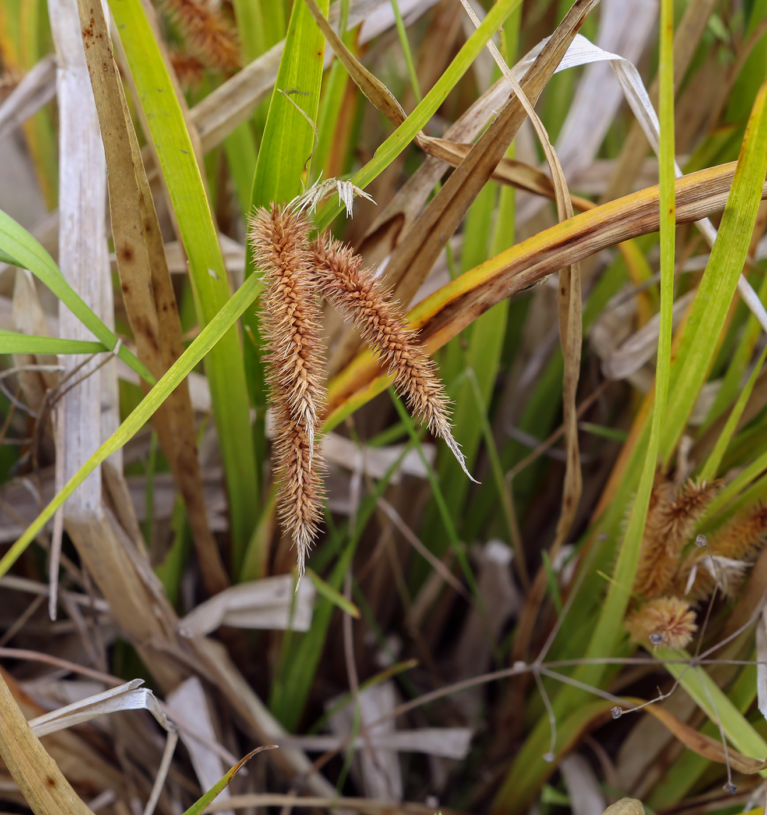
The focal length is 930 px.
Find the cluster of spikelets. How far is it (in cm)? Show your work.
Position in the image: (306, 356)
Opposite edges: (299, 203), (302, 571)
Size in pixels = sqrt((302 - 299)^2 + (571 - 203)^2) = 368 px
Physical size: about 6.0 cm
Distance from the camera = focal length * physical size / size in pixels = 930 * 6.0 / 368 = 15.2 cm
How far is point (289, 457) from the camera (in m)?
0.153
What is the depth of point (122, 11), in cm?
16.0
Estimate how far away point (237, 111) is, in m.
0.214
